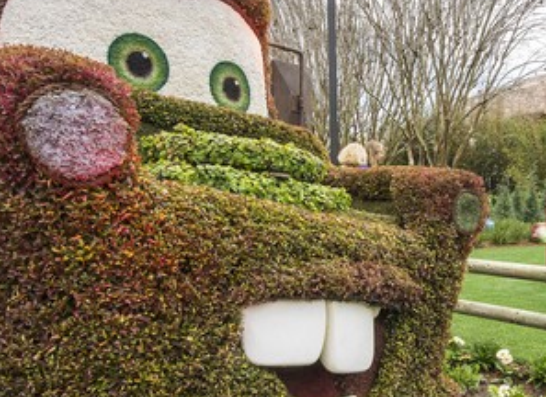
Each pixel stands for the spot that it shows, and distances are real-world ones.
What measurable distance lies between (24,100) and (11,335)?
0.51 m

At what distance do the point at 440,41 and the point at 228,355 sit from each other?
47.4 ft

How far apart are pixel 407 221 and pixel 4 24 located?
1.55 metres

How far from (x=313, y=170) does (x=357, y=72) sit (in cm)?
1434

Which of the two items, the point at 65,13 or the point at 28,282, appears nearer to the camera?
the point at 28,282

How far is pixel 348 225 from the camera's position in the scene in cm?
190

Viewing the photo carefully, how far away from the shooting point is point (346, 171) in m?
2.62

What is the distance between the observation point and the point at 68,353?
1439mm

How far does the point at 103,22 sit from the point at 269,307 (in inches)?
52.1

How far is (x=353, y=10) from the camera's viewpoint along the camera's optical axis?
15367 mm

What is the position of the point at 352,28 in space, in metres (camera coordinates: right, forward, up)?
(2.02, 15.53, 4.17)

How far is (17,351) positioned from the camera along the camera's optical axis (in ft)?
4.73

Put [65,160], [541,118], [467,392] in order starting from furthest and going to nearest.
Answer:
[541,118]
[467,392]
[65,160]

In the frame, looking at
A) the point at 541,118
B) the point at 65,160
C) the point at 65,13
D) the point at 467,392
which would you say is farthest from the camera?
the point at 541,118

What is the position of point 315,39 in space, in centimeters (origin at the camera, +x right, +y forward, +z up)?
(114, 1587, 394)

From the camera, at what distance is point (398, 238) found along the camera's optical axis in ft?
6.59

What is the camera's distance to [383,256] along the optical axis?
6.22 feet

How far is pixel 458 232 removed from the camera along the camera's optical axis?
7.03 ft

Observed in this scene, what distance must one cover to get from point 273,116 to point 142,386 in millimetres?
1694

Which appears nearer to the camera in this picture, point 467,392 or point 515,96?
point 467,392

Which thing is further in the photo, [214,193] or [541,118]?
[541,118]

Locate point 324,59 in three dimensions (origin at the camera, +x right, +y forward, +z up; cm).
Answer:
(143, 1658, 362)

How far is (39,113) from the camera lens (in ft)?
4.72
